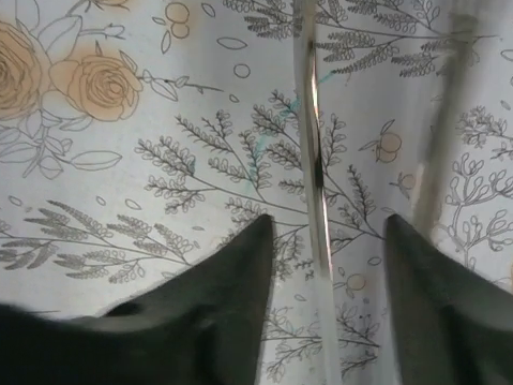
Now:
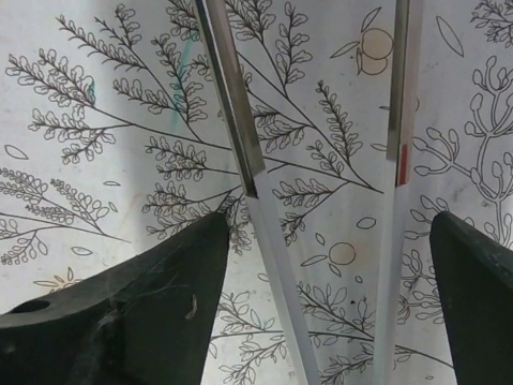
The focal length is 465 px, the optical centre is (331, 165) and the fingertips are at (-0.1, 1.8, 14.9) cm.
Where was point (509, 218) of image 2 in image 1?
[473, 260]
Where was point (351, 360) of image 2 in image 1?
[356, 360]
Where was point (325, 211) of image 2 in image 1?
[346, 252]
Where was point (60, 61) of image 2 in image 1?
[174, 145]
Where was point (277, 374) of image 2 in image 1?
[301, 370]
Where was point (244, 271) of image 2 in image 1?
[285, 293]
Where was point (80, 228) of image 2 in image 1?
[171, 259]
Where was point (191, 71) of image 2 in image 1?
[263, 155]
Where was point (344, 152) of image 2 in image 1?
[363, 212]
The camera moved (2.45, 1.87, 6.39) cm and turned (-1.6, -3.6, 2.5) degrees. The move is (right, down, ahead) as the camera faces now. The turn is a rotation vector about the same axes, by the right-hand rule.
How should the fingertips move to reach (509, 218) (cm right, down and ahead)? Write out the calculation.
Same point in image 1: (473, 260)
Lens distortion: small
With the camera's turn undone = (473, 260) rotated by (1.6, 3.6, -2.5) degrees = (509, 241)
Disparity in y = 241 - 218 = 23 px
Pixels from centre = 241 - 165 = 76 px
Depth = (focal length * move down - pixels from centre * move ahead) / disparity = (465 * 1.87 - 76 * 6.39) / 23 = (869.55 - 485.64) / 23 = 383.91 / 23 = 16.7 cm
Right of the camera = (x - centre x) * depth / focal length = (509 - 331) * 16.7 / 465 = 6.4 cm
Down from the camera = (y - centre y) * depth / focal length = (218 - 165) * 16.7 / 465 = 1.9 cm
From the fingertips = (right, down, depth) - fingertips = (6.4, 1.9, 16.7) - (-0.1, 1.8, 14.9) = (6.5, 0.1, 1.8) cm
Between the fingers? no
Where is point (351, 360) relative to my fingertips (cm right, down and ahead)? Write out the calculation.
Same point in image 1: (356, 360)
Lens distortion: small
With the camera's turn undone = (356, 360) rotated by (1.6, 3.6, -2.5) degrees = (393, 344)
Disparity in x = 393 - 351 = 42 px
Pixels from centre = 393 - 331 = 62 px
Depth = (focal length * move right - pixels from centre * move ahead) / disparity = (465 * 2.45 - 62 * 6.39) / 42 = (1139.25 - 396.18) / 42 = 743.07 / 42 = 17.7 cm
Right of the camera = (x - centre x) * depth / focal length = (351 - 331) * 17.7 / 465 = 0.8 cm
Down from the camera = (y - centre y) * depth / focal length = (360 - 165) * 17.7 / 465 = 7.4 cm
From the fingertips = (right, down, depth) - fingertips = (0.8, 7.4, 17.7) - (-0.1, 1.8, 14.9) = (0.9, 5.6, 2.8) cm
Between the fingers? no
